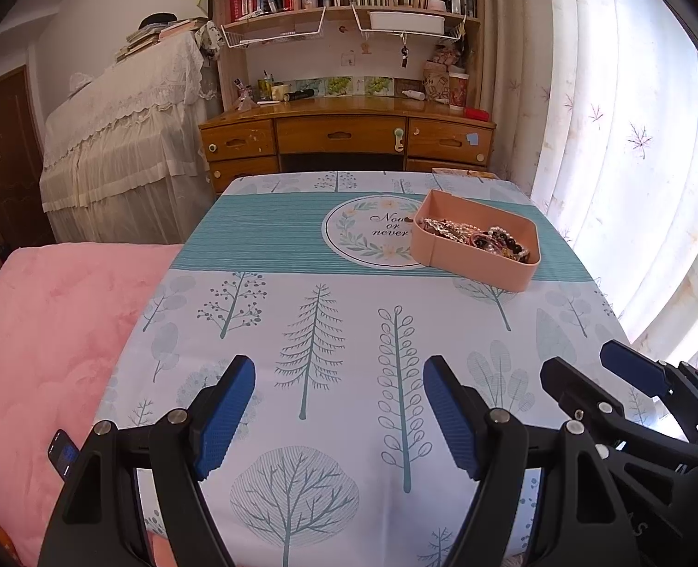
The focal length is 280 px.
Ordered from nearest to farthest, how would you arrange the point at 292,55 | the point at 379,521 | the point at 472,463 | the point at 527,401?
1. the point at 472,463
2. the point at 379,521
3. the point at 527,401
4. the point at 292,55

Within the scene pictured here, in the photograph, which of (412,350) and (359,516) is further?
(412,350)

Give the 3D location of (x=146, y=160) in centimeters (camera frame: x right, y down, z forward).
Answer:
(-88.0, -53.7, 92.0)

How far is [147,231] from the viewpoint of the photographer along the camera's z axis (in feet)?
3.893

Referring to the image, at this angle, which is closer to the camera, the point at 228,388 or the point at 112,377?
the point at 228,388

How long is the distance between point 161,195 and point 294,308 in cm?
115.7

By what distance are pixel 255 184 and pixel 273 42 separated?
3.235 feet

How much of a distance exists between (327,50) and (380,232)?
1.330 metres

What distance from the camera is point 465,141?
2.961 feet

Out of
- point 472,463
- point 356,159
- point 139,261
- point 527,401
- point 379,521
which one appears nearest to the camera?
point 472,463

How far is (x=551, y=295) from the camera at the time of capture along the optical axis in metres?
0.313

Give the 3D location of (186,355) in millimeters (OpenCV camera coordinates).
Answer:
(-174, 78, 262)

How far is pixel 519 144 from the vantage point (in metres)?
0.779

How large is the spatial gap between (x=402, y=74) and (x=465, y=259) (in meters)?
1.346

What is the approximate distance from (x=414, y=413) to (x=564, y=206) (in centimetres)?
66.7

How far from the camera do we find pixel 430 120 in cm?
86.8

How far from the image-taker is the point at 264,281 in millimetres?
343

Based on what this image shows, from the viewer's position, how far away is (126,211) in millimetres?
1086

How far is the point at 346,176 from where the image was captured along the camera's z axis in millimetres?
567

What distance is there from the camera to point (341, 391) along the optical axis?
0.239 meters

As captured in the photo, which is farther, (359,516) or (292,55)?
(292,55)

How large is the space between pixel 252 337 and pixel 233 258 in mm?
148

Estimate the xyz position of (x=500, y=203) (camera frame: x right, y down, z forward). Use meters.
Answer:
(0.301, -0.157, 0.491)
